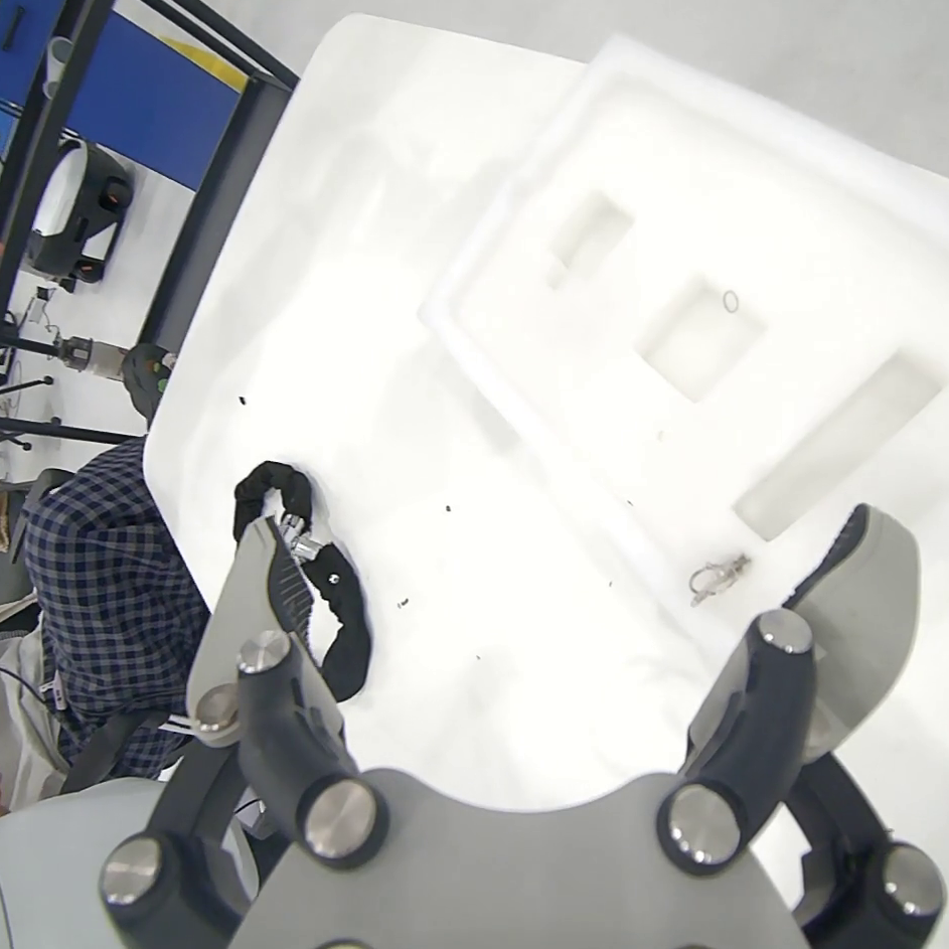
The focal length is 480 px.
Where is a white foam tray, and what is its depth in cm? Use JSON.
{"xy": [738, 323], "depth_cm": 23.3}
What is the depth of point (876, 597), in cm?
8.1
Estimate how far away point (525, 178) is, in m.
0.318
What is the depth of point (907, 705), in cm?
21.1
